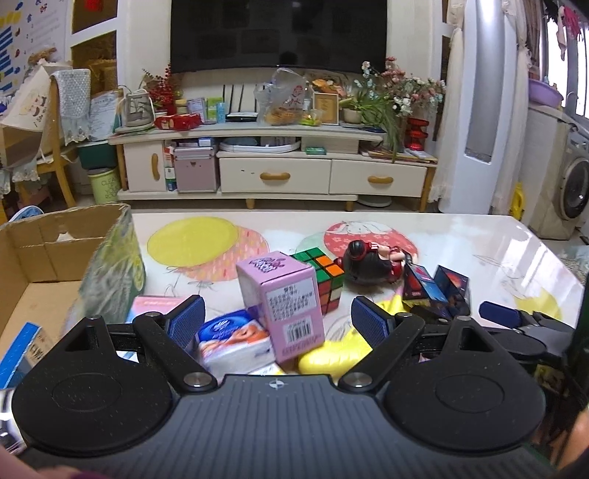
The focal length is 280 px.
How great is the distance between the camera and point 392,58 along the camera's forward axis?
3.946 ft

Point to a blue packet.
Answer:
[22, 342]

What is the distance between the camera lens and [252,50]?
1.188m

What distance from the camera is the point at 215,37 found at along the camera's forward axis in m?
1.131

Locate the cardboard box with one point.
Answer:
(40, 258)

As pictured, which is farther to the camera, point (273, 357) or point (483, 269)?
point (483, 269)

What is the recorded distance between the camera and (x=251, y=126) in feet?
4.056

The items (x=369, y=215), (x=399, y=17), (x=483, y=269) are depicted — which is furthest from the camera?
(x=399, y=17)

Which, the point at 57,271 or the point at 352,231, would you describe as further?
the point at 352,231

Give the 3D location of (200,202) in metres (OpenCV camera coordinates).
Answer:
(-0.416, -0.177, 1.388)

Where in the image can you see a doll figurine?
[372, 261]

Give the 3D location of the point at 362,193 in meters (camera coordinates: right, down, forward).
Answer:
(0.413, -0.217, 1.345)

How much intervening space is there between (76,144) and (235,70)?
0.972 m

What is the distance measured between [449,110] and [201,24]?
4.422 ft

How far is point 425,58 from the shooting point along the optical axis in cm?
120.3

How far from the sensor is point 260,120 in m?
1.200

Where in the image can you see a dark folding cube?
(437, 290)

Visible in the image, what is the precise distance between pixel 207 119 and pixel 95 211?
1171 millimetres

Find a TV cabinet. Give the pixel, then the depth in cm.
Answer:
(276,170), 126.9 cm

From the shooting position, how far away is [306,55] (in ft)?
3.969

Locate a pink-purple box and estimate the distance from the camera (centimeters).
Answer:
[281,299], 18.0 centimeters

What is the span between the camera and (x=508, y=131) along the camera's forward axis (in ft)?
3.192

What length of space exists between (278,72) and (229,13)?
473 mm
